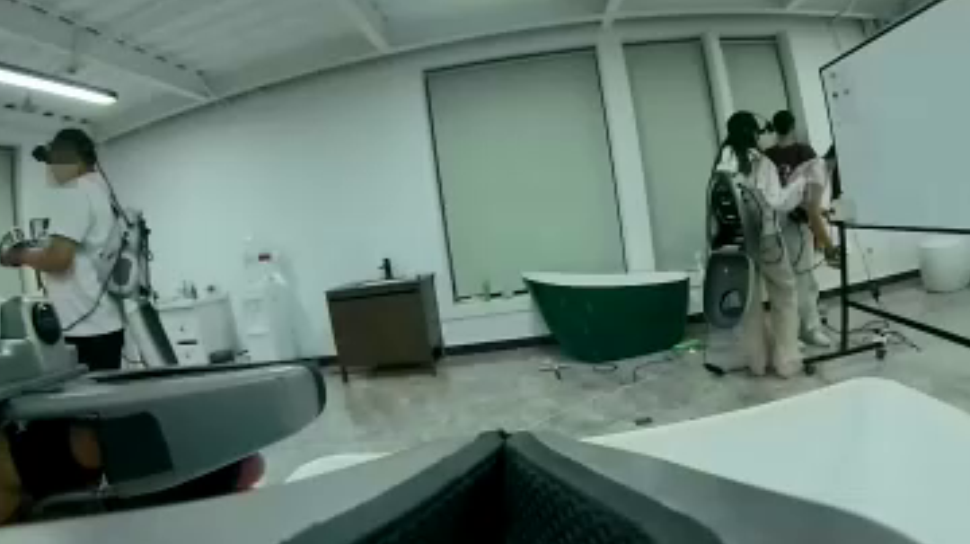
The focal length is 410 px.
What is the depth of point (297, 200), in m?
4.722
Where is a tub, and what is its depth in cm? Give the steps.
Pixel: (599, 319)
Edge pixels: (546, 319), (686, 316)
Span in pixels = √((686 - 546)² + (319 - 316)²) = 140 px
Real span ≈ 136.3 cm
Distance from the camera = focal length × real span / span in pixels = 410 × 136.3 / 140 = 399.2 cm
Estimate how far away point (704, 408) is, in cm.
259.2
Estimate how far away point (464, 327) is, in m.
4.646
